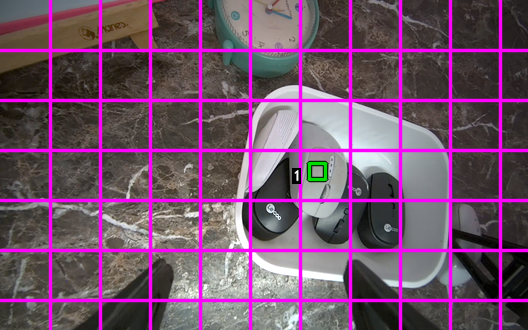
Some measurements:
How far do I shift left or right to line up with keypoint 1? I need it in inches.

The side offset from the fingertips to keypoint 1 works out to 2 in right.

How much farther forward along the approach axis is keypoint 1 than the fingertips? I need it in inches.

The axial distance from the jaws to keypoint 1 is 4 in.

